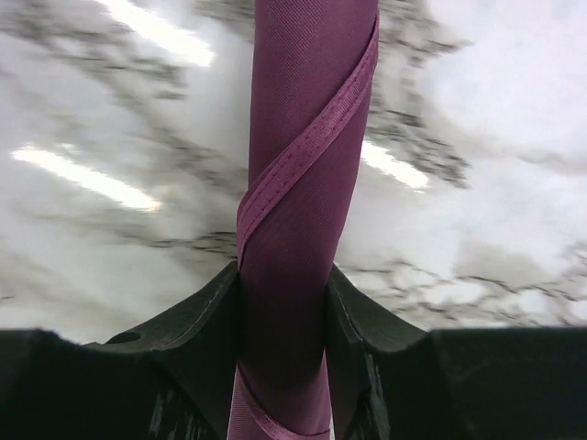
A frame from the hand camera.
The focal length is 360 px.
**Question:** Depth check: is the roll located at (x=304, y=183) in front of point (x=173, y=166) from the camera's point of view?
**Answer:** Yes

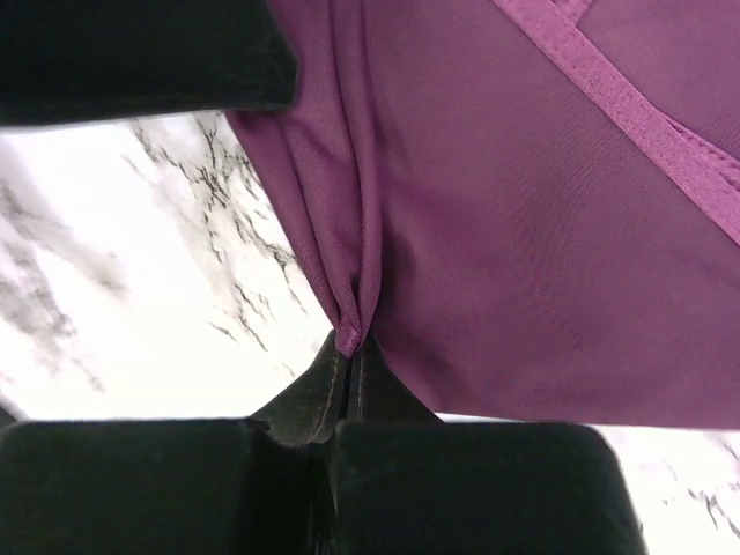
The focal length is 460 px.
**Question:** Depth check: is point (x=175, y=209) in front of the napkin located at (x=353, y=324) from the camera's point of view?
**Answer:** No

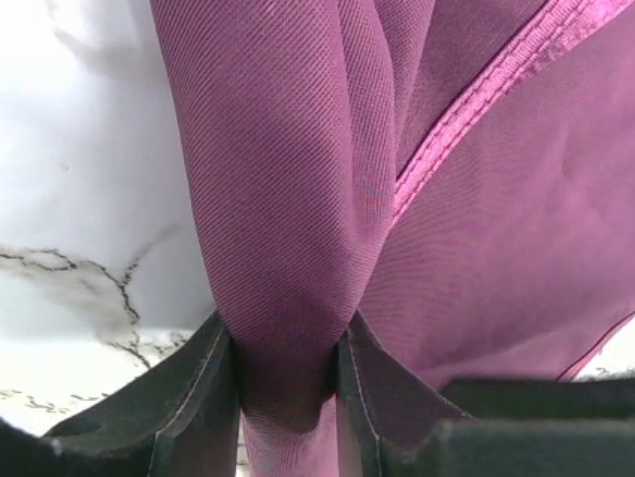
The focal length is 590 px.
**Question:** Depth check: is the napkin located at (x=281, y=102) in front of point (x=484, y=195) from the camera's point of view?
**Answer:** Yes

